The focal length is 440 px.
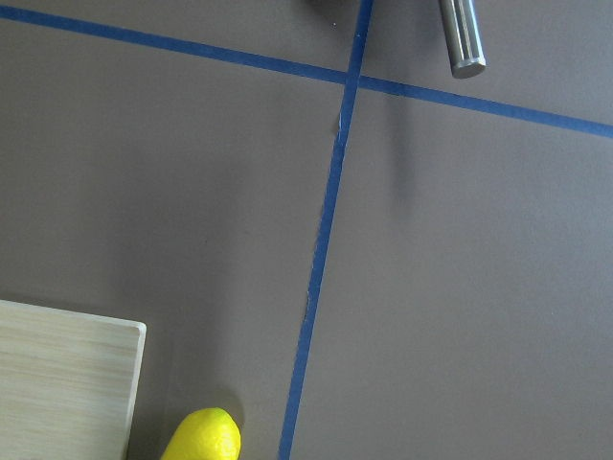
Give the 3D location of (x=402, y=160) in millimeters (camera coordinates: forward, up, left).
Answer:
(373, 57, -80)

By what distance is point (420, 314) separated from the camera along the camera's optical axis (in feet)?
1.233

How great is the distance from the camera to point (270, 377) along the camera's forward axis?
37.0 centimetres

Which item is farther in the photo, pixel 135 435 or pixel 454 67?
pixel 135 435

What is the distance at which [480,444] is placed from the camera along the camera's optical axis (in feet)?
1.247

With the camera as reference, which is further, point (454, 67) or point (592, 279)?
point (592, 279)

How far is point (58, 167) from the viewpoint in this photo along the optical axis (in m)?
0.358

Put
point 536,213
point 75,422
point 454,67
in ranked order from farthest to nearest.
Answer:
point 536,213 > point 75,422 > point 454,67

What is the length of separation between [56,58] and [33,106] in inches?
1.69

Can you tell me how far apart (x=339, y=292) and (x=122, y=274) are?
0.179 metres

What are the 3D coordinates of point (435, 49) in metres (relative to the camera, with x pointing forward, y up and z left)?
(0.373, 0.151, -0.108)

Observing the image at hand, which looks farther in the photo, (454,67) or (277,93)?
(277,93)

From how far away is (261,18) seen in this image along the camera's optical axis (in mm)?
365

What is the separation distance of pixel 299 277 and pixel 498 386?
196 mm

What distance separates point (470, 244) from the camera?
0.378 metres

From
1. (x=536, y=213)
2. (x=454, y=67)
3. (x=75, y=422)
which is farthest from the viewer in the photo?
(x=536, y=213)

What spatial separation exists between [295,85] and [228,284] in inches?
6.83

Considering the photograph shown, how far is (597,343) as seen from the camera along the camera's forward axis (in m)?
0.386

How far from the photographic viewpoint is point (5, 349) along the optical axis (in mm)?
346

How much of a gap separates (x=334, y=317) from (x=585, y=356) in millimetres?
223

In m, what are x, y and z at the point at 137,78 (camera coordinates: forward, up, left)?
(0.360, 0.122, 0.138)

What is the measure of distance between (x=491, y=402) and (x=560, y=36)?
1.049 feet

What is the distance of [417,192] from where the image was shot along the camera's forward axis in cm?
37.4
